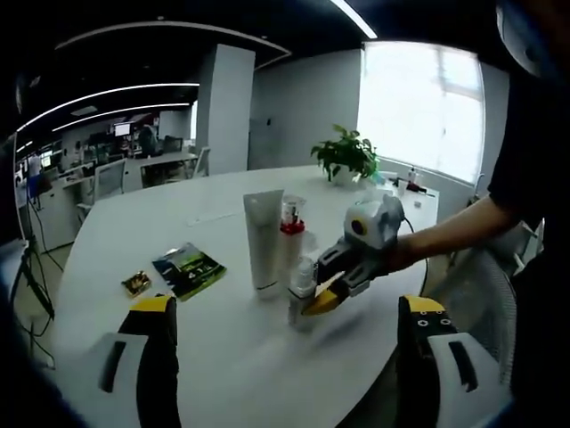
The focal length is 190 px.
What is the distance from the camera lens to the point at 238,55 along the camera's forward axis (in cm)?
217.8

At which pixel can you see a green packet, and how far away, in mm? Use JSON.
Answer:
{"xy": [188, 268], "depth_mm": 337}

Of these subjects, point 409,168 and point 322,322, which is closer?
point 322,322

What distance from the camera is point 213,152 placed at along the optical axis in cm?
268.8

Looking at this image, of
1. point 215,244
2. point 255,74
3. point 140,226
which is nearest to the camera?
point 215,244

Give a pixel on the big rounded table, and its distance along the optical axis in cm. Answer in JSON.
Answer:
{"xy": [178, 223], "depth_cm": 51.4}

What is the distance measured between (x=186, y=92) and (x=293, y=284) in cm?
662.9

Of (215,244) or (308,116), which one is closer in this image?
(215,244)

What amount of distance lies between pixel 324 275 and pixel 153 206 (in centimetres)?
70.3

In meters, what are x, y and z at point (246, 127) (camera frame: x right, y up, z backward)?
(-0.713, 1.457, -2.881)

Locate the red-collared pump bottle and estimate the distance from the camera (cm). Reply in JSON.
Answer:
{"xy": [291, 234], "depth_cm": 27.8}

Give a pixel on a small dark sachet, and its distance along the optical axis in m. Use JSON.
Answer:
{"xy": [135, 283], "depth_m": 0.262}

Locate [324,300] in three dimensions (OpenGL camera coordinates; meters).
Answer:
(0.046, -0.109, -0.218)

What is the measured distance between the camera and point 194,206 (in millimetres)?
640

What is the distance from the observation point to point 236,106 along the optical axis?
2.613 meters

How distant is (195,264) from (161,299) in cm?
29.2

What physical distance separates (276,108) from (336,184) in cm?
285.8

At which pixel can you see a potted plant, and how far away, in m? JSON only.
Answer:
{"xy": [346, 159], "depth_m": 0.991}

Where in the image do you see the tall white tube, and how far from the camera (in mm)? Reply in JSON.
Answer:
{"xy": [263, 239], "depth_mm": 249}

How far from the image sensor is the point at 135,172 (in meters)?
1.634

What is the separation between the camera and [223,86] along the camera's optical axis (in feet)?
7.590

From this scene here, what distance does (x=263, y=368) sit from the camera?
0.590ft

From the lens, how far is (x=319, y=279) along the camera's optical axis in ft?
0.862
